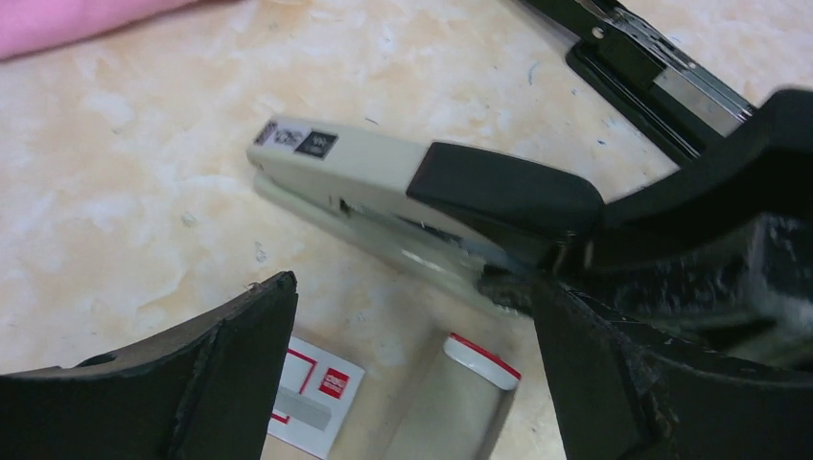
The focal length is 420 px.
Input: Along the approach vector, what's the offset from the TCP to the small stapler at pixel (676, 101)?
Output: The small stapler at pixel (676, 101): 5 inches.
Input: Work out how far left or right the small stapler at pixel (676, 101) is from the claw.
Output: Probably 6 inches to the right.
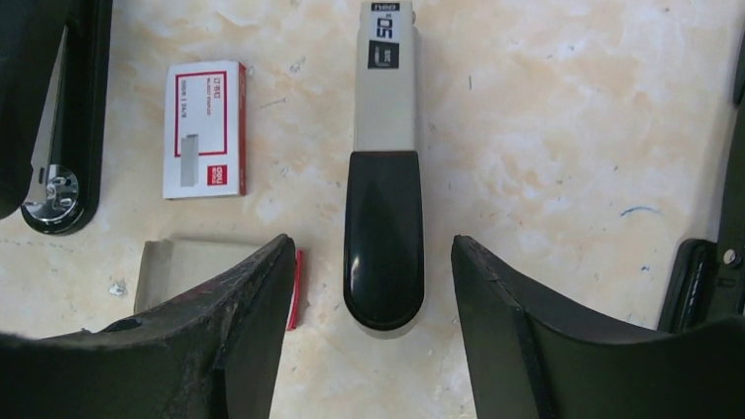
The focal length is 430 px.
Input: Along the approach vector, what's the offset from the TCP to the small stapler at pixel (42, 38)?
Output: The small stapler at pixel (42, 38): 4 inches.
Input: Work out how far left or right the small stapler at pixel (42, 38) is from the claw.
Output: Probably 6 inches to the left.
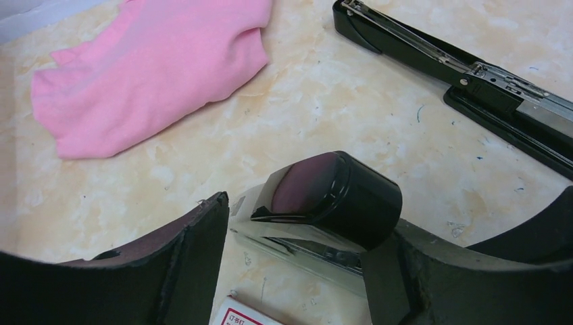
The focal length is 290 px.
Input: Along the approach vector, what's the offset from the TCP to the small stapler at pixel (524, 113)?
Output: The small stapler at pixel (524, 113): 3 inches.
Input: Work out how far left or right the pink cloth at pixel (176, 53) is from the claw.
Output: Probably 4 inches to the left.
